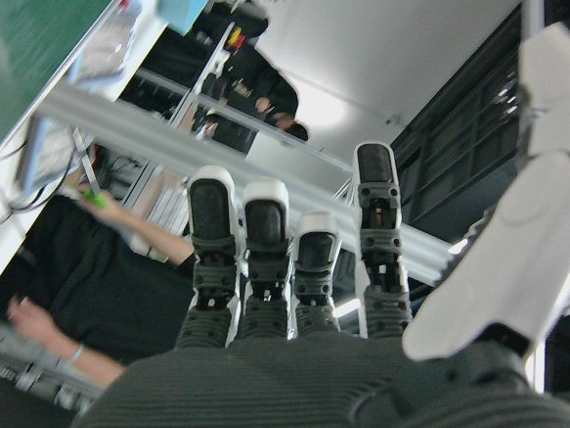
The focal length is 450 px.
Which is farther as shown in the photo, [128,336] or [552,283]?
[128,336]

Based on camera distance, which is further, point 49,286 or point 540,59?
point 49,286

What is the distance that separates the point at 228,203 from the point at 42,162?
1.025m

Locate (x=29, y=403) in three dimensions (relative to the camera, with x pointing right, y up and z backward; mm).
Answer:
(-307, -227, -534)

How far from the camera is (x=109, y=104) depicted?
62.8 cm

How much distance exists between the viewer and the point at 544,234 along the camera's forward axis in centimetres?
8.9

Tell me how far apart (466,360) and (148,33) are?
4.901ft

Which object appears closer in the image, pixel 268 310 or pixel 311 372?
pixel 311 372

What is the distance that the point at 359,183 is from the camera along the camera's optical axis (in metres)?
0.200

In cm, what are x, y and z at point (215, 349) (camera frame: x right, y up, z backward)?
(-1.7, -3.3, -11.1)

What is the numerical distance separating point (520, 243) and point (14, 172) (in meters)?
1.106

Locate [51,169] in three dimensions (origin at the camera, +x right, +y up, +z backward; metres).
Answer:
(-0.572, 0.108, -1.102)

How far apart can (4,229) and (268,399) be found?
3.825 ft

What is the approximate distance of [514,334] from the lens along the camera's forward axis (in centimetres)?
8.7

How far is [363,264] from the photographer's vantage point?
0.605ft

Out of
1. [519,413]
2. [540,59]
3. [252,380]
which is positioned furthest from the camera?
[540,59]

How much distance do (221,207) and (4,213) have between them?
3.370ft

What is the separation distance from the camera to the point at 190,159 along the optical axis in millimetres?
621

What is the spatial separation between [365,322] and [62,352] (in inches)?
48.69

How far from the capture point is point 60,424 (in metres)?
0.531

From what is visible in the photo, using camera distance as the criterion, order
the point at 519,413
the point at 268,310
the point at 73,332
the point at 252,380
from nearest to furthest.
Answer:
the point at 519,413 → the point at 252,380 → the point at 268,310 → the point at 73,332

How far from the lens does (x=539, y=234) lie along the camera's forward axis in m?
0.090

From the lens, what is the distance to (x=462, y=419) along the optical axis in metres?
0.076
